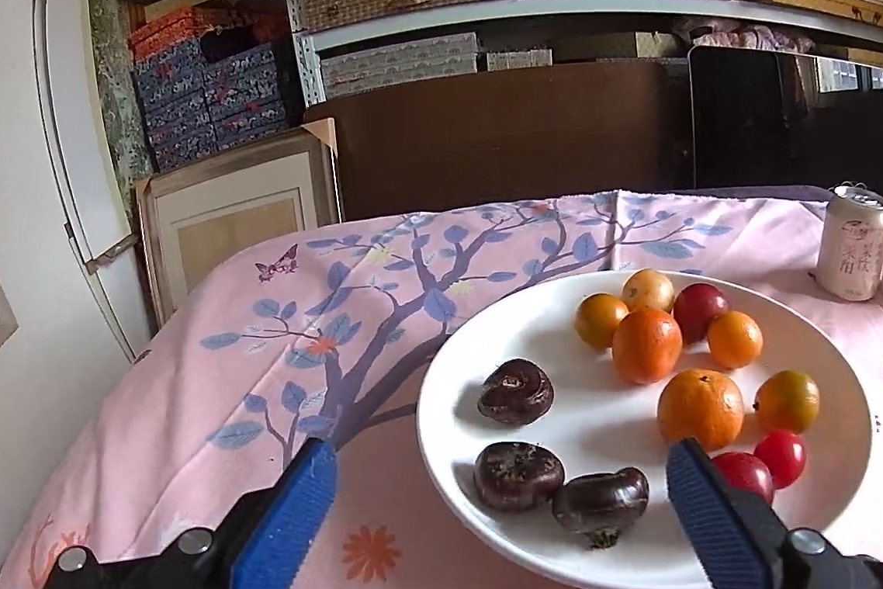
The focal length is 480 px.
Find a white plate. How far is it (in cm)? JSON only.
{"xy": [600, 423], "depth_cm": 26.4}
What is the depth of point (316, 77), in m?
1.023
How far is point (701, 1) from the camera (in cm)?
90.5
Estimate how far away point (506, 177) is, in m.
1.106
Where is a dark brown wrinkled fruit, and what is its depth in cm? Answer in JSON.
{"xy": [514, 475], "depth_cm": 20.5}
